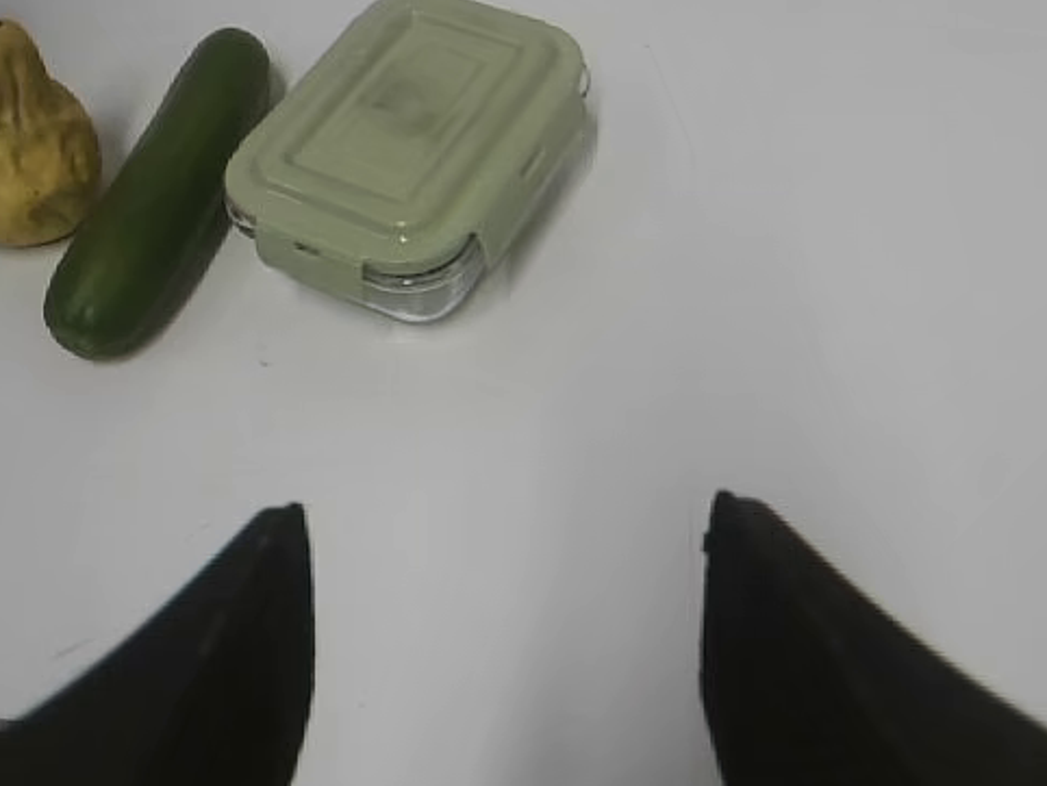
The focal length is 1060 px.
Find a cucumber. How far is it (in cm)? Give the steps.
Position in the image: (150, 237)
Opposite edges: (122, 169), (225, 234)
Apparent span = √((225 - 122)² + (234 - 169)²) = 122 px
Real span ≈ 5.0 cm
Depth = focal length × real span / apparent span = 1060 × 5.0 / 122 = 43.4 cm
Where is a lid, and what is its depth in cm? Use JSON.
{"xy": [372, 168], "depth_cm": 39.0}
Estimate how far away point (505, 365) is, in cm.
41.2
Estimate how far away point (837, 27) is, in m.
0.519
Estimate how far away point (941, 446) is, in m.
0.387
